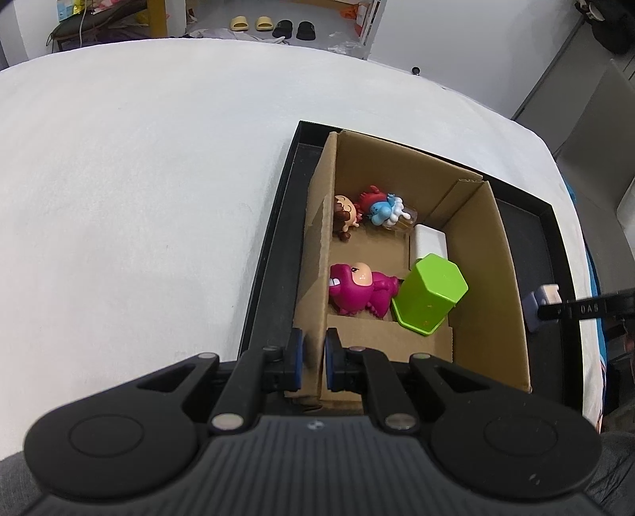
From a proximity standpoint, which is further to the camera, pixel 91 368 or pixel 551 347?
pixel 551 347

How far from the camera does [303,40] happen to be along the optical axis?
138.1 centimetres

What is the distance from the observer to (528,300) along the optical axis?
0.285 meters

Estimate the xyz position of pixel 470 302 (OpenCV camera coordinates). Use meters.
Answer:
(0.134, 0.031, 0.226)

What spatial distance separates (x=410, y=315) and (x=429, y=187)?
0.378 ft

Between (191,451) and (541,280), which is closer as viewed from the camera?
(191,451)

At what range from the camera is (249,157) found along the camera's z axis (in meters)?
0.324

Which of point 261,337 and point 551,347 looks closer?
point 261,337

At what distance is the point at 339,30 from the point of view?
1.560 metres

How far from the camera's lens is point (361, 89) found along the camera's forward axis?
1.435 feet

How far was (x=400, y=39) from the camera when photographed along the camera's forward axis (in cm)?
110.8

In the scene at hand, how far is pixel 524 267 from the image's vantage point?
1.082ft

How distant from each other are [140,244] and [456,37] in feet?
5.237

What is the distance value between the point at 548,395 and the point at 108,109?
746 millimetres

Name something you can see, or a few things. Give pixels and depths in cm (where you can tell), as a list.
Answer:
- white cloth-covered table [139, 178]: 28.9 cm
- brown-haired doll [344, 216]: 25.0 cm
- black tray [270, 246]: 27.5 cm
- white block [430, 240]: 27.2 cm
- green hexagonal cup [430, 293]: 21.2 cm
- cardboard box [317, 254]

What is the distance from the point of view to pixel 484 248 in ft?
0.716

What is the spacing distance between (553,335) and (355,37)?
2.028 m

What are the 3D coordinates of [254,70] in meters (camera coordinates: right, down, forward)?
(-0.099, -0.331, 0.419)
